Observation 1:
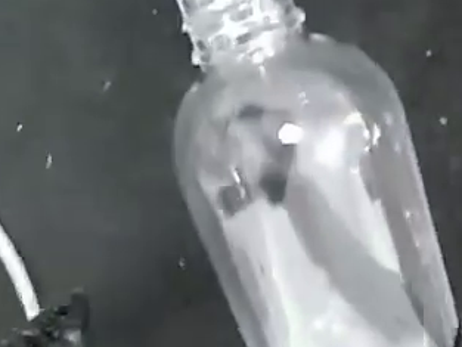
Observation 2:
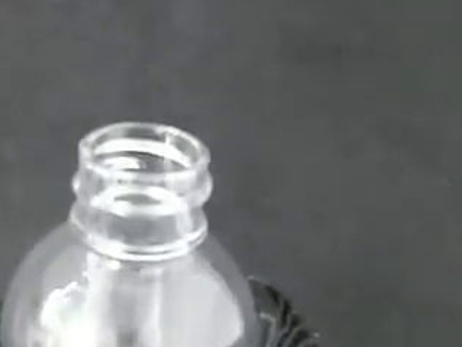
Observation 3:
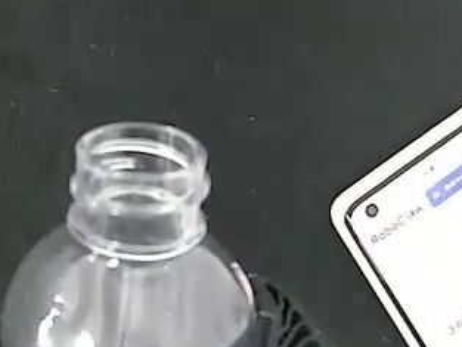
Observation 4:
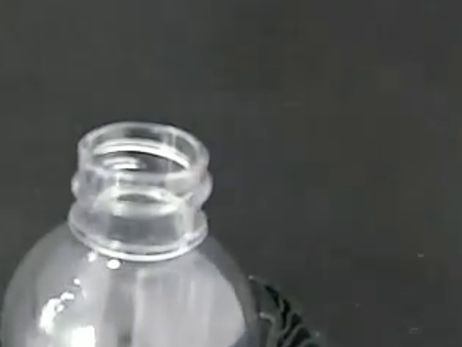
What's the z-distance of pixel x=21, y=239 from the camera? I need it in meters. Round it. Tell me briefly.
0.22 meters or so.
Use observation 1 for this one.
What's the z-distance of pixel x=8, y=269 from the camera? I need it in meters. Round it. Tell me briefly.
0.16 meters.
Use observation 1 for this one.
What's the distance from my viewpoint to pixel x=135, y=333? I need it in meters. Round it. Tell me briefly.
Roughly 0.17 meters from the viewpoint.
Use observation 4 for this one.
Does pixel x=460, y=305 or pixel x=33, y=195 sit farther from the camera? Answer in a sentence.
Pixel x=460, y=305 is further.
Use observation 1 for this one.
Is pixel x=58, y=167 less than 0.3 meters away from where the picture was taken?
yes
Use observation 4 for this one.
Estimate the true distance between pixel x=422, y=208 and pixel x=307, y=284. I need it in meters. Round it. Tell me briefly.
Looks like 0.05 meters.
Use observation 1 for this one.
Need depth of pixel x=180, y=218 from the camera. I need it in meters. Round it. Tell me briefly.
Around 0.16 meters.
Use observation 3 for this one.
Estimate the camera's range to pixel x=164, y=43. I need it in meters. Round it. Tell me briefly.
Somewhere near 0.24 meters.
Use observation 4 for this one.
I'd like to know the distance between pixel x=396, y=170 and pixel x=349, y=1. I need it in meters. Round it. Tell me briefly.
Straight line: 0.06 meters.
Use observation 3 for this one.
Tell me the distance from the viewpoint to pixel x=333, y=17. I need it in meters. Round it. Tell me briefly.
Close to 0.26 meters.
